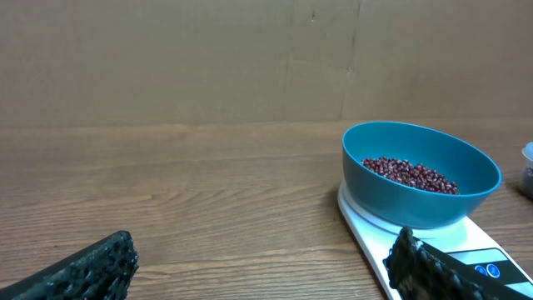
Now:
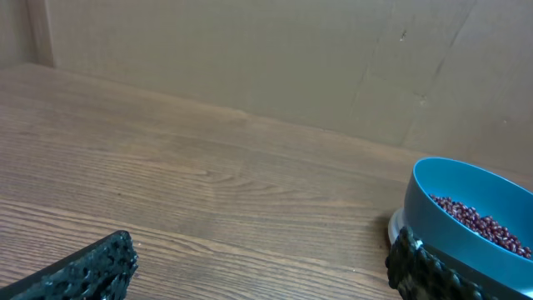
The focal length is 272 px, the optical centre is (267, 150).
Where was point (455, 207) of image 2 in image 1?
[390, 164]
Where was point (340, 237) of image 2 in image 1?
[295, 222]
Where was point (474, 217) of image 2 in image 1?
[408, 168]
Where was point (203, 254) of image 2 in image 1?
[159, 280]
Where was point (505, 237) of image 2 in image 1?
[434, 178]
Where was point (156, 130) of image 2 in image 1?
[90, 167]
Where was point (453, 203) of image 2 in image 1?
[388, 161]
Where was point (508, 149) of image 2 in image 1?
[431, 98]
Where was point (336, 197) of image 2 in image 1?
[285, 184]
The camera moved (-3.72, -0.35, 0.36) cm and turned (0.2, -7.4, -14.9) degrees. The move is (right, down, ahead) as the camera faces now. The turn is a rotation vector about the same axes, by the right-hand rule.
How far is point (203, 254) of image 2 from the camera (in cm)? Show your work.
In image 1: (159, 280)
Lens distortion: small
Corrected for the turn = (159, 280) rotated by (-0.2, 7.4, 14.9) degrees = (169, 249)
Disparity in x = 169 - 203 = -34 px
Pixels from centre = 169 - 267 = -98 px
Depth = (focal length * move right - pixels from centre * move ahead) / disparity = (272 * (-3.72) - (-98) * 0.36) / (-34) = (-1011.84 - (-35.28)) / (-34) = -976.56 / (-34) = 28.7 cm
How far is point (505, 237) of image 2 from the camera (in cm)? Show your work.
In image 1: (434, 178)
Lens distortion: small
Corrected for the turn = (434, 178) rotated by (-0.2, 7.4, 14.9) degrees = (472, 232)
Disparity in x = 472 - 505 = -33 px
Pixels from centre = 472 - 267 = 205 px
Depth = (focal length * move right - pixels from centre * move ahead) / disparity = (272 * (-3.72) - 205 * 0.36) / (-33) = (-1011.84 - 73.8) / (-33) = -1085.64 / (-33) = 32.9 cm
